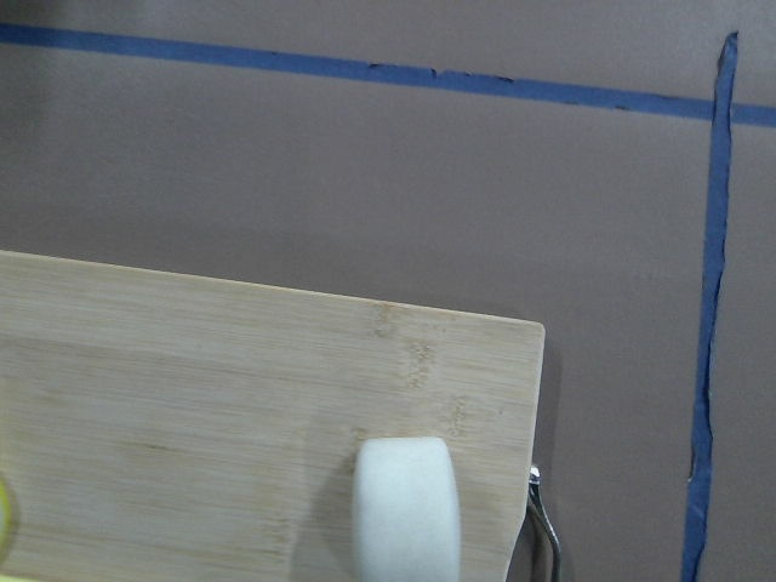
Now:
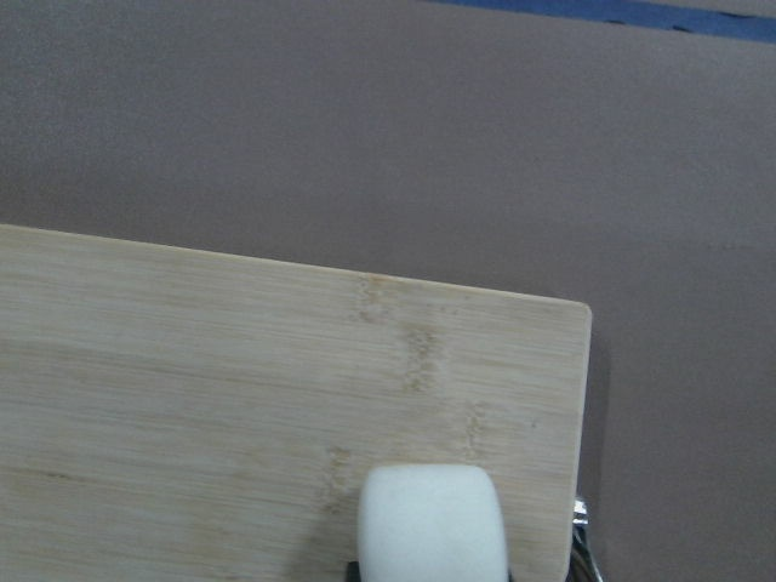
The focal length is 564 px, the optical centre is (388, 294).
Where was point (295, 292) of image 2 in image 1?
[327, 315]
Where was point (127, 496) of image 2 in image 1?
[208, 462]
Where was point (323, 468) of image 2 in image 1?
[348, 442]
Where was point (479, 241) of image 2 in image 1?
[464, 274]
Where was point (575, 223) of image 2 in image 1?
[536, 260]
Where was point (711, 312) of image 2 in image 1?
[638, 327]
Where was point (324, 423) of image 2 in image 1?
[349, 410]
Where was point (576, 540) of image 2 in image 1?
[531, 495]
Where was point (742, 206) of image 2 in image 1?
[665, 247]
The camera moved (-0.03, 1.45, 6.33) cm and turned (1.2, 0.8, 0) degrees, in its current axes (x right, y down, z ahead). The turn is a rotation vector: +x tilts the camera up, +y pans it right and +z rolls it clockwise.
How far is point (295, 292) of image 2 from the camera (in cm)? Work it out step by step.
Match in image 1: (327, 315)
Lens distortion: small
With the camera's turn undone = (327, 315) rotated by (-1.2, -0.8, 0) degrees = (319, 327)
Parallax in y = 327 − 292 = 35 px
Pixels from centre = 327 − 294 = 33 px
Depth = (focal length × move down − pixels from centre × move ahead) / parallax = (564 × 1.45 − 33 × 6.33) / 35 = (817.8 − 208.89) / 35 = 608.91 / 35 = 17.4 cm
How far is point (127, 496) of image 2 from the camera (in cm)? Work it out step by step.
Match in image 1: (208, 462)
Lens distortion: small
With the camera's turn undone = (208, 462) rotated by (-1.2, -0.8, 0) degrees = (198, 476)
Parallax in x = 198 − 127 = 71 px
Pixels from centre = 198 − 388 = -190 px
Depth = (focal length × move right − pixels from centre × move ahead) / parallax = (564 × (-0.03) − (-190) × 6.33) / 71 = (-16.92 − (-1202.7)) / 71 = 1185.78 / 71 = 16.7 cm
